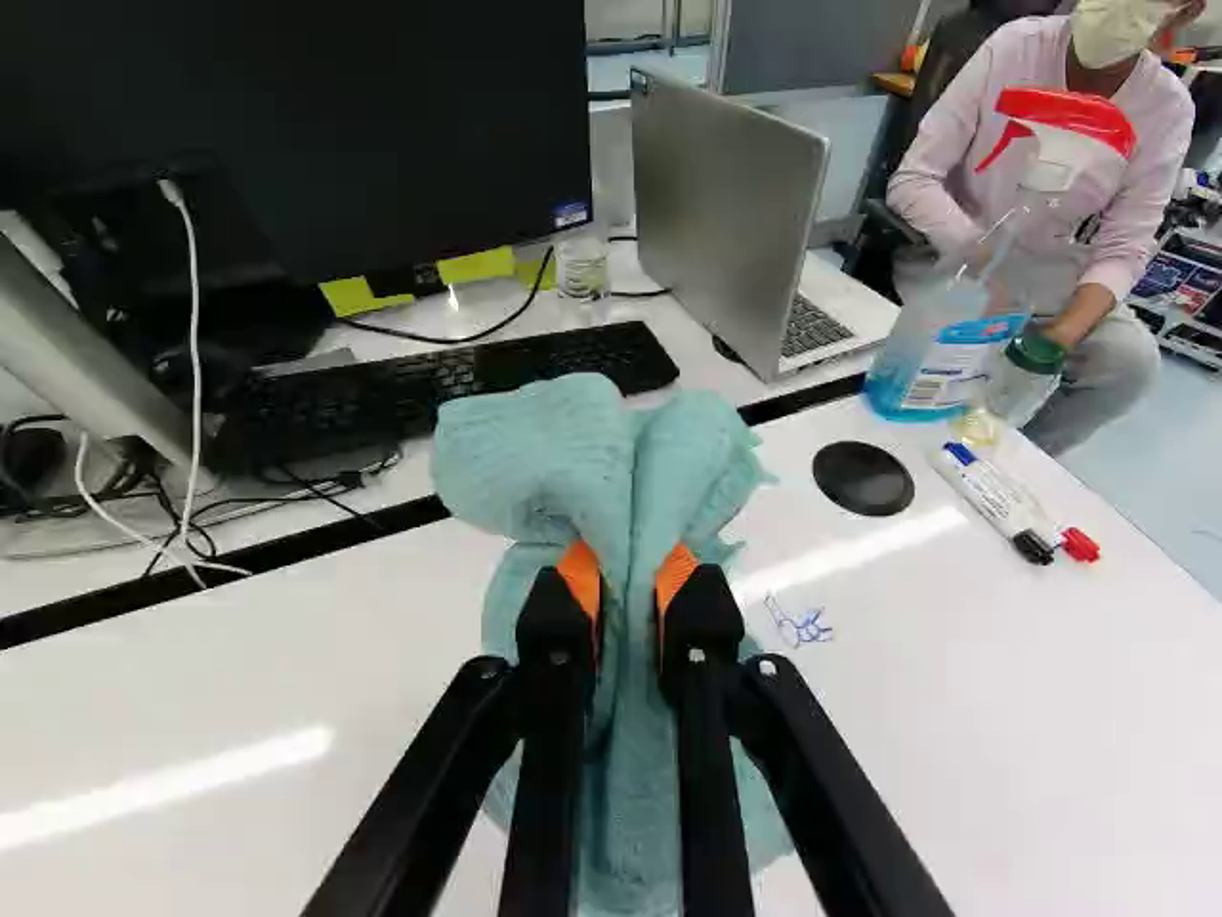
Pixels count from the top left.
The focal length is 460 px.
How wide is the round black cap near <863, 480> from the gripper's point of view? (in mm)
I'd put it at 91 millimeters.

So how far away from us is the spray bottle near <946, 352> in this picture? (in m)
About 0.402 meters.

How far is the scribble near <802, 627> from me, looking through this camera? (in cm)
The camera is 33.7 centimeters from the scribble near <802, 627>.

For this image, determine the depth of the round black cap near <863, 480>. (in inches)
Maybe 16.6 inches.

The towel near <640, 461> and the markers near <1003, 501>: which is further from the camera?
The markers is further away.

